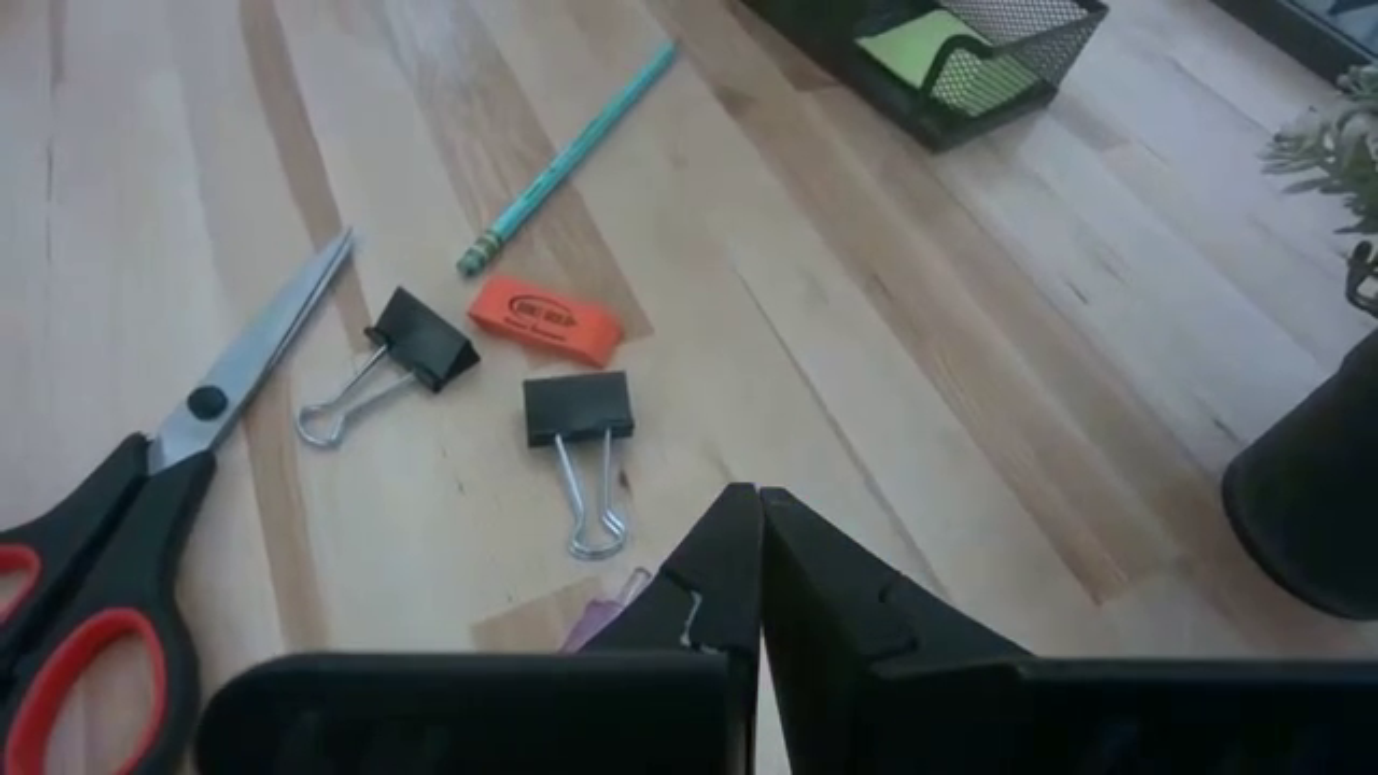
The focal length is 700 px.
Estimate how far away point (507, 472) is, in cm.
21.5
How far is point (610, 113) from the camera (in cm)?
31.3
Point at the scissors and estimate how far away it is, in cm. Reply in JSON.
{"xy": [93, 552], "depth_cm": 17.9}
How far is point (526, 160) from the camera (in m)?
0.29
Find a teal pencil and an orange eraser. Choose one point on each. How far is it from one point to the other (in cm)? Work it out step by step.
Teal pencil: pixel (481, 255), depth ~ 25.4 cm
Orange eraser: pixel (519, 311), depth ~ 24.1 cm
Difference in the image plane ~ 2.8 cm
Depth difference = 25.4 - 24.1 = 1.3 cm
Total distance = sqrt(difference in the image plane**2 + depth difference**2) = sqrt(2.8**2 + 1.3**2) = 3.1 cm
